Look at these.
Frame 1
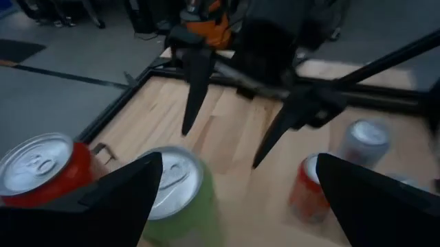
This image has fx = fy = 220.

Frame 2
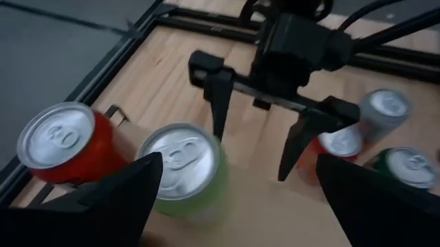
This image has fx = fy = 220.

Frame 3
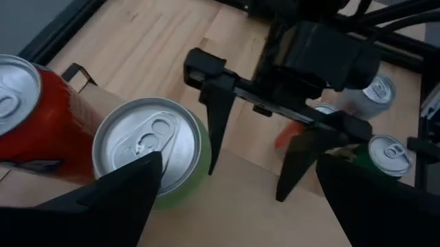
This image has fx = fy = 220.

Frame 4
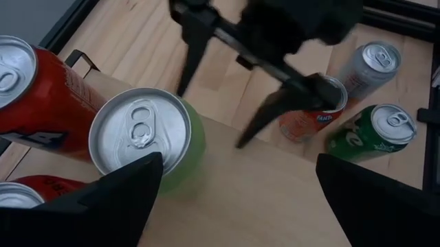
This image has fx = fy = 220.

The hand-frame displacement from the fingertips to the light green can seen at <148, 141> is 4.7 cm to the left, 0.9 cm up and 0.7 cm forward.
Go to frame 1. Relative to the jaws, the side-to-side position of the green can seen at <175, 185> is 3.9 cm to the left.
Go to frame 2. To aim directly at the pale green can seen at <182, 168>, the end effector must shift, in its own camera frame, down.
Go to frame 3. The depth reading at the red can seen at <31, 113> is 11.8 cm.
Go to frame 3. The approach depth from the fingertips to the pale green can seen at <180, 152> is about 0.6 cm.
